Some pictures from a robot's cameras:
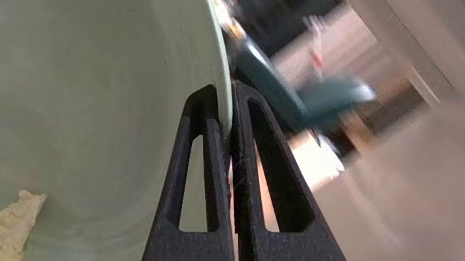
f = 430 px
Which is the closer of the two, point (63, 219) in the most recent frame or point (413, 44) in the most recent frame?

point (63, 219) in the most recent frame

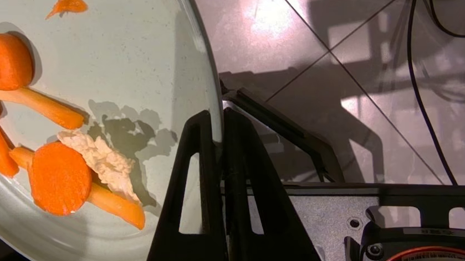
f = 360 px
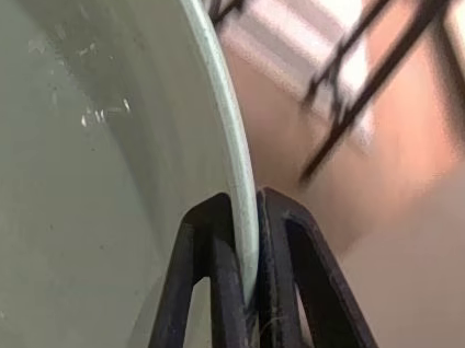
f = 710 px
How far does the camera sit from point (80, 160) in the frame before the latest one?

approx. 0.170 metres

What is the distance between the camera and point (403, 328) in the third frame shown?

approx. 0.659 metres

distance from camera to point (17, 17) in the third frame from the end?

approx. 0.168 metres

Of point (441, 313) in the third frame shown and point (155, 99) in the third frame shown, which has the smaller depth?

point (155, 99) in the third frame shown

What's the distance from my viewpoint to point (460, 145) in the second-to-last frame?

approx. 0.669 metres

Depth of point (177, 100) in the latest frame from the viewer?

approx. 0.134 metres

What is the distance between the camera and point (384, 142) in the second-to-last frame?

approx. 0.704 metres

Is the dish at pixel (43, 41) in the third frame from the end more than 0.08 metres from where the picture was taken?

yes

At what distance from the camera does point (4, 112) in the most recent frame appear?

approx. 0.169 metres

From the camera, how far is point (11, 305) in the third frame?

approx. 0.184 metres

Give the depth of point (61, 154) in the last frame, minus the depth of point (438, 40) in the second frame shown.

-0.457 metres

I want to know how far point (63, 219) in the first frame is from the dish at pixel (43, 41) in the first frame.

approx. 0.082 metres

